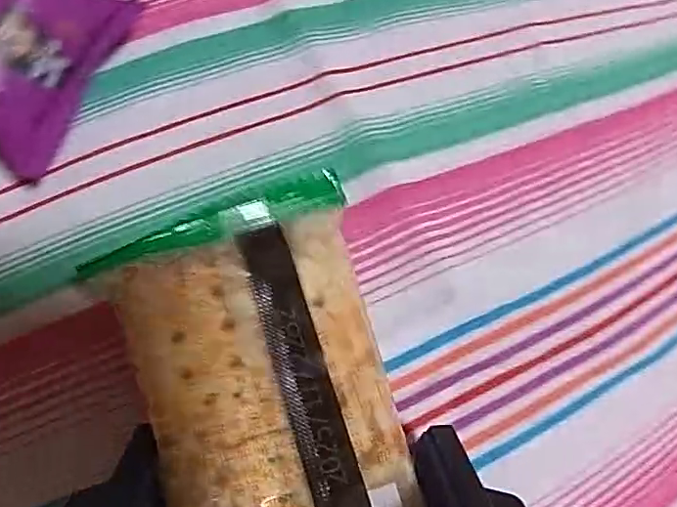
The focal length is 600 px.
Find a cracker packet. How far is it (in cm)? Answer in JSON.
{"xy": [293, 501], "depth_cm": 10.2}
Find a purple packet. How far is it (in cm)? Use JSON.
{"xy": [5, 52], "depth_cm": 12.5}
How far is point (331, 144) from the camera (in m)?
0.153
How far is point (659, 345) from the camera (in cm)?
14.6
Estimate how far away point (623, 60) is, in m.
0.178
